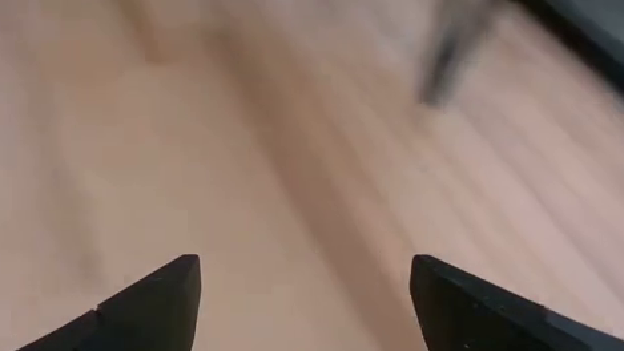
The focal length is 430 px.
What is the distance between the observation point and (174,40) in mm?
311

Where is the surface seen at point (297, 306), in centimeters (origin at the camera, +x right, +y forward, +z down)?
(-0.8, 22.2, 6.8)

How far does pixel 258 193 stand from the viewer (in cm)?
25.4

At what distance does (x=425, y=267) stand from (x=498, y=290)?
0.059 ft

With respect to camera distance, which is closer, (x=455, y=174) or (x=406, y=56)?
(x=455, y=174)

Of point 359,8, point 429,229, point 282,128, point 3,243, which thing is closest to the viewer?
point 3,243

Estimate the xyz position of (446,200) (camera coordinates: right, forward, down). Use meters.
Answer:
(0.082, 0.276, 0.016)

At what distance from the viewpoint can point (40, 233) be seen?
0.715 feet

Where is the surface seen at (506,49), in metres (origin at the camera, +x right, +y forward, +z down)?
(0.155, 0.367, -0.101)

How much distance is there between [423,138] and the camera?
300mm

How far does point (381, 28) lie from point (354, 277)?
0.694 feet

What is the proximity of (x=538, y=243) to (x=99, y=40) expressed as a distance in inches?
12.61

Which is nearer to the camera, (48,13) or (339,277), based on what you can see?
(339,277)

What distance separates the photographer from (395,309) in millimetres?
231

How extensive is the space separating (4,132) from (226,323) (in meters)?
0.18

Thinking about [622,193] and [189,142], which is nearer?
[189,142]

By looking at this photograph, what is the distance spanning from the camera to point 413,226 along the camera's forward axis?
26.1 centimetres

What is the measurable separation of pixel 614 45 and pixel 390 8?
0.580 ft

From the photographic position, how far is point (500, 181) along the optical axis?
0.29 metres

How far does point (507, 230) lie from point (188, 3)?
0.918ft

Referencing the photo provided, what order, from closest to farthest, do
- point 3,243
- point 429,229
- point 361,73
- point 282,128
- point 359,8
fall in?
point 3,243 < point 429,229 < point 282,128 < point 361,73 < point 359,8

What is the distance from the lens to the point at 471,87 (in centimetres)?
33.6

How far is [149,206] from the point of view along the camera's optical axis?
237 mm
